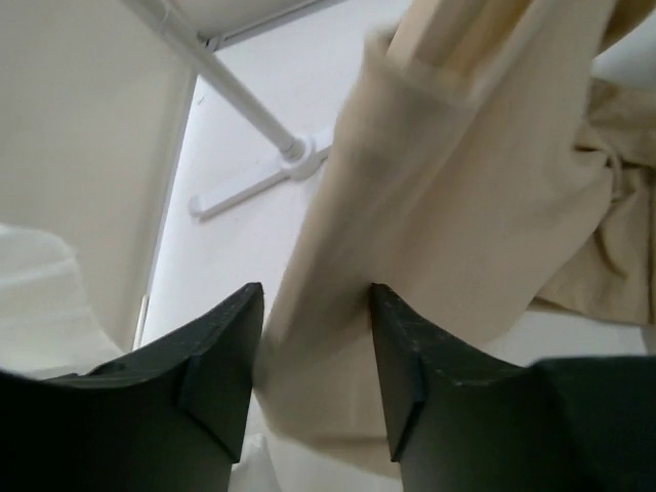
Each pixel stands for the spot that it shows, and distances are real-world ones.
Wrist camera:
Between the spot at [161, 437] and the spot at [367, 213], the distance is 3.1 inches.
The distance from the camera to the spot at [309, 129] is 22.5 inches.
Measured from the camera, the spot at [427, 30] is 3.7 inches away.
Looking through the camera, the spot at [36, 62] is about 20.4 inches away.
The camera's distance to the spot at [432, 104] comes out to 4.0 inches.
